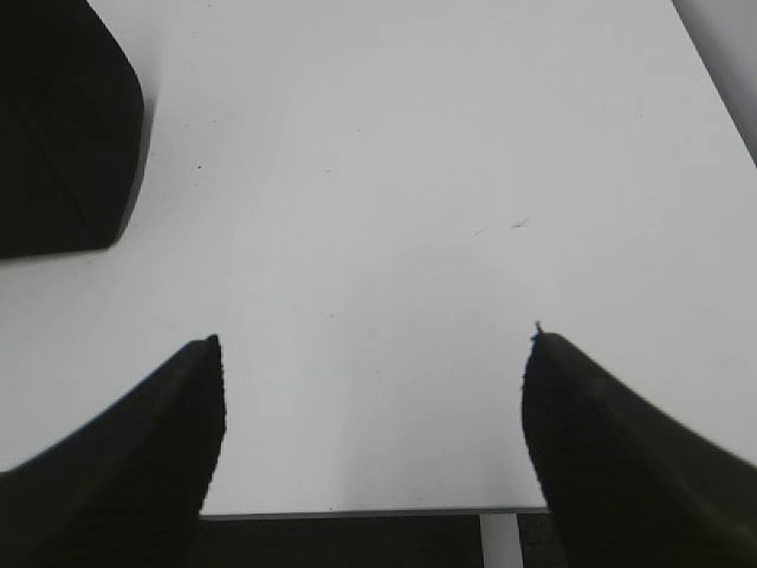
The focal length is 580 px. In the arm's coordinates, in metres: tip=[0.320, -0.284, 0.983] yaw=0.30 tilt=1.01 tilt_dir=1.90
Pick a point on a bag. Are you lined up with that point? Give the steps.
Bag: pixel (53, 143)
Where the gripper would land if it went straight down: (390, 539)
Error right in the image ≈ -0.188 m
Error up in the image ≈ 0.202 m
Image right, in the arm's axes = (cos(yaw), sin(yaw)) = (cos(0.30), sin(0.30)) = (0.955, 0.296)
Image up, in the arm's axes = (-sin(yaw), cos(yaw)) = (-0.296, 0.955)
Move = error right · image right + error up · image up = -0.188 · (0.955, 0.296) + 0.202 · (-0.296, 0.955) = (-0.239, 0.137) m
Target = tip + move = (0.320, -0.284) + (-0.239, 0.137) = (0.081, -0.147) m
Distance to move = √((-0.239)² + 0.137²) = 0.275 m
Lined up (within 0.02 m)? 0.275 ≥ 0.02, so no
